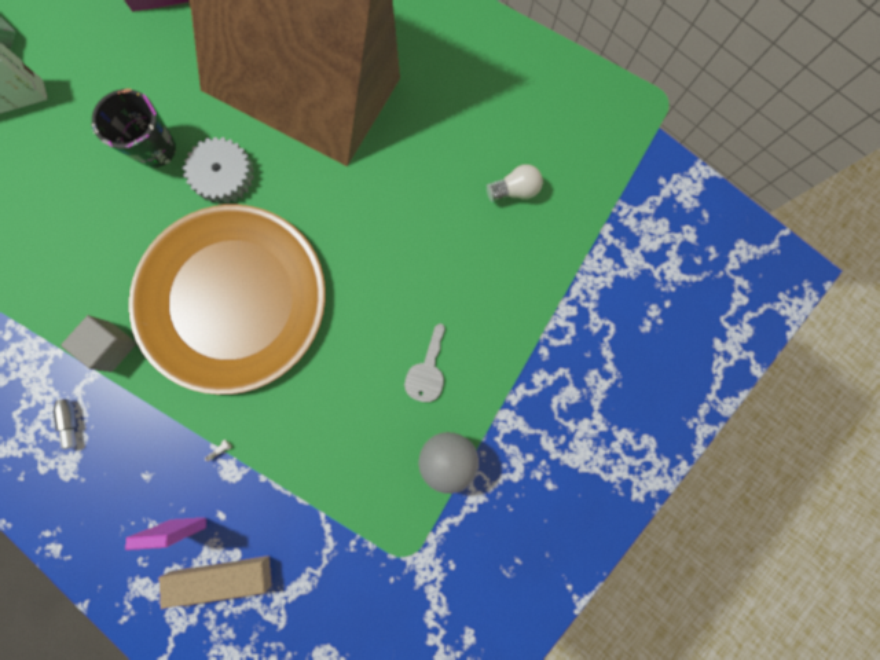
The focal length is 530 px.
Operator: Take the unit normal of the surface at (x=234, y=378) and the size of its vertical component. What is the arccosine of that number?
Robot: Around 21 deg.
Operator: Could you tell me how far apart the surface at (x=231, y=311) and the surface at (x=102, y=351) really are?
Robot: Around 8.8 centimeters.
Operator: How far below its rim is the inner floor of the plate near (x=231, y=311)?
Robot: Around 0.8 centimeters.
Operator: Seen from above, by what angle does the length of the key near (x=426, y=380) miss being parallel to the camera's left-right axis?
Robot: Around 74 deg.
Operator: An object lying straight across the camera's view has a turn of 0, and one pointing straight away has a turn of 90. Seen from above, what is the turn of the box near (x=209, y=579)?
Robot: Around 8 deg.
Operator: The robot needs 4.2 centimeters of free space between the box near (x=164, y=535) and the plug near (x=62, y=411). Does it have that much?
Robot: Yep.
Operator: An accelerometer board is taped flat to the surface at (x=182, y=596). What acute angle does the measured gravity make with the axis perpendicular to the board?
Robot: Around 0 deg.
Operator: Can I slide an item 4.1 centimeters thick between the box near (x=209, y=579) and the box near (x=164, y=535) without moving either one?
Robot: Nope.
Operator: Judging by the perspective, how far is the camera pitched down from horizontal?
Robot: Around 81 deg.
